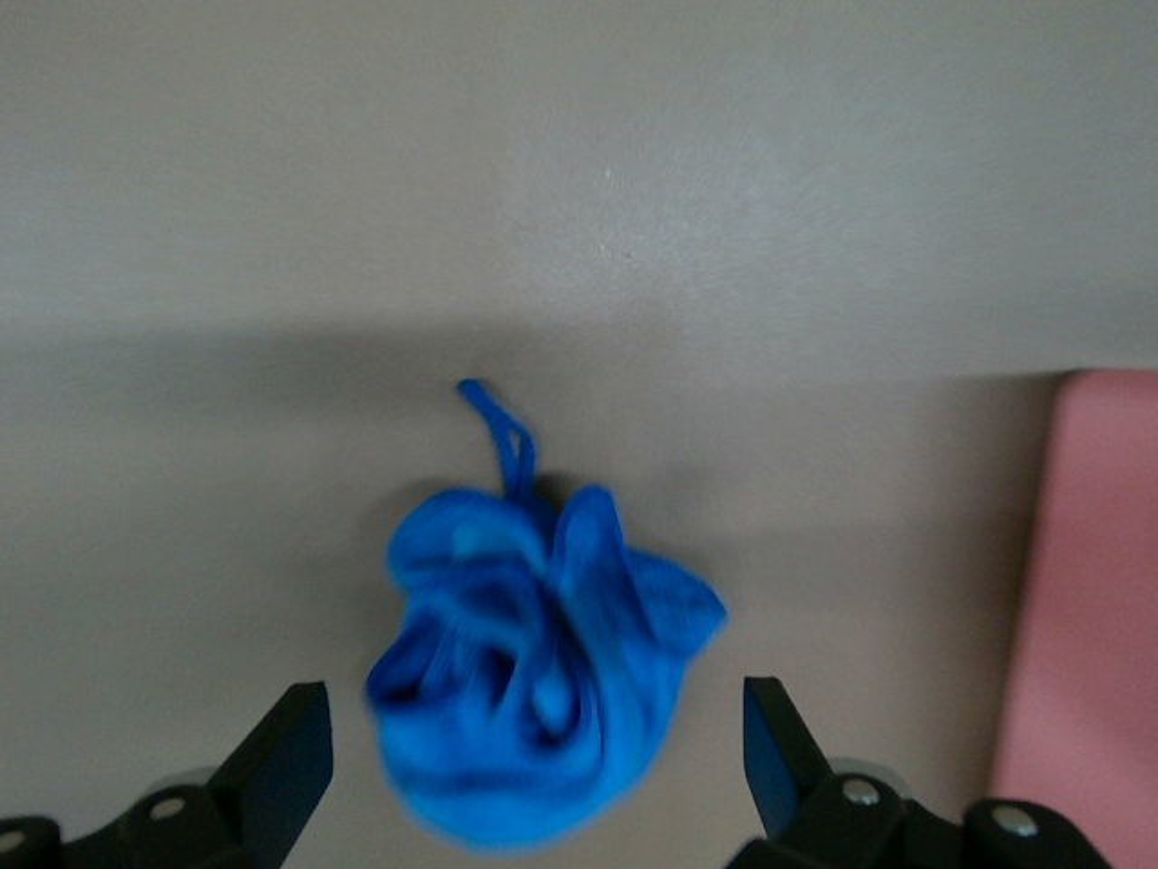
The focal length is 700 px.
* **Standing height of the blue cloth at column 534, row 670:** 5 cm.
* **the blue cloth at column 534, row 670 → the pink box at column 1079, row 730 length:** 18 cm.
